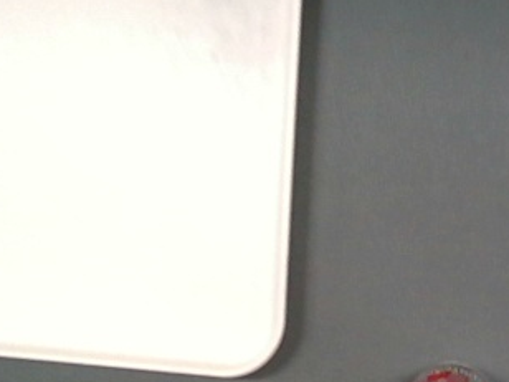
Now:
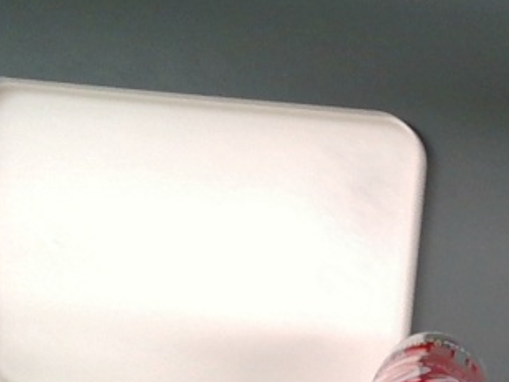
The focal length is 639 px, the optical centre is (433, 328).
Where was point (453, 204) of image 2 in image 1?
[352, 7]
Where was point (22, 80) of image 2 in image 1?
out of view
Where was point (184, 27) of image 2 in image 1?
out of view
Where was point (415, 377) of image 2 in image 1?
moved
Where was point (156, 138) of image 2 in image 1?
out of view
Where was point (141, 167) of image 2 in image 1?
out of view
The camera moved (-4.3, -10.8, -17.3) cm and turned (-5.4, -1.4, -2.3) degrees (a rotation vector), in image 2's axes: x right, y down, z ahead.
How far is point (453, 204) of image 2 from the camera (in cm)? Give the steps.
In image 1: (352, 7)
Lens distortion: small
With the camera's turn undone = (352, 7) rotated by (5.4, 1.4, 2.3) degrees = (379, -74)
Shift in y = -74 − 204 = -278 px
Pixels from centre = -74 − 328 = -402 px
Depth = (focal length × move down − pixels from centre × move ahead) ÷ shift = (639 × (-10.8) − (-402) × (-17.3)) ÷ (-278) = (-6901.2 − 6954.6) ÷ (-278) = -13855.8 ÷ (-278) = 49.8 cm
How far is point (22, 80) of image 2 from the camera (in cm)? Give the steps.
In image 1: out of view, so can't triangulate
Estimated depth ≈ 51.4 cm
